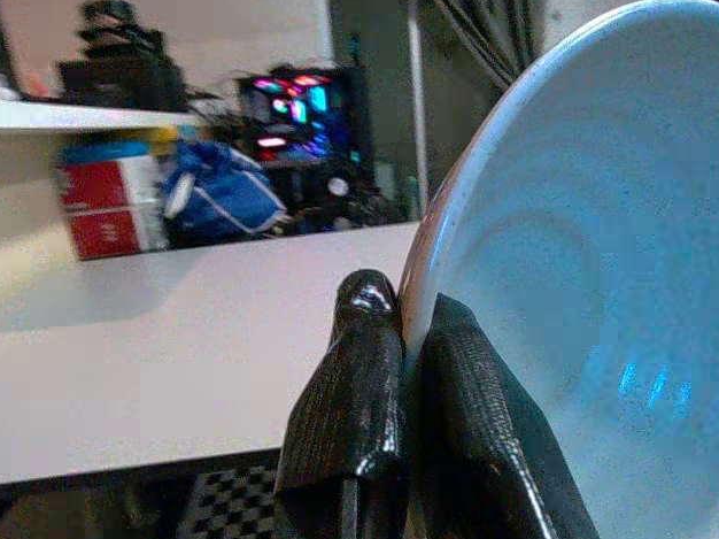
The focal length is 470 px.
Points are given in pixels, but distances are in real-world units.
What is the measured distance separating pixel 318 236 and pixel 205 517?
59.6cm

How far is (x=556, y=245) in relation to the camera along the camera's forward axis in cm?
13.4

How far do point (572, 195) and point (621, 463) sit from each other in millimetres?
83

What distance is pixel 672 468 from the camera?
0.14 metres

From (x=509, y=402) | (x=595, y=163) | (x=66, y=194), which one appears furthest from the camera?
(x=66, y=194)

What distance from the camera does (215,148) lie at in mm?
1099

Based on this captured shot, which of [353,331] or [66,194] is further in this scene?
[66,194]

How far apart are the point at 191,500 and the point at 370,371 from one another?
3.517ft

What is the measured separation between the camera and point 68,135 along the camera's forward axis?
1068mm

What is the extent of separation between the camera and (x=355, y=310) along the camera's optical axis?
0.261 feet

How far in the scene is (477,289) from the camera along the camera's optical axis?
0.410ft

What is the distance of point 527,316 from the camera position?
0.14 m

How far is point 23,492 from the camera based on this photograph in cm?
34.2

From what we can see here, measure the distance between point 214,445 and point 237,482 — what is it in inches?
28.56

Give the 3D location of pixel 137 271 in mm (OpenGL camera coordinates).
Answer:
(-411, -4, -877)

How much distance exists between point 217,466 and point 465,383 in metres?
0.33

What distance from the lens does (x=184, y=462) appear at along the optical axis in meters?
0.35

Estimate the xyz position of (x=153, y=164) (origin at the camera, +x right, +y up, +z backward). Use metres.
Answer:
(-0.505, 0.257, -1.159)

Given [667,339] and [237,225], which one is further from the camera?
[237,225]

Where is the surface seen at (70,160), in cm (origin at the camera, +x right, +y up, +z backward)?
(-62.3, 23.6, -102.1)

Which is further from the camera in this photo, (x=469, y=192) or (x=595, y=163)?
(x=595, y=163)

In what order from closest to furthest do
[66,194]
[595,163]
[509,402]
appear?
[509,402]
[595,163]
[66,194]

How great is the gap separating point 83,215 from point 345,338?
1123mm
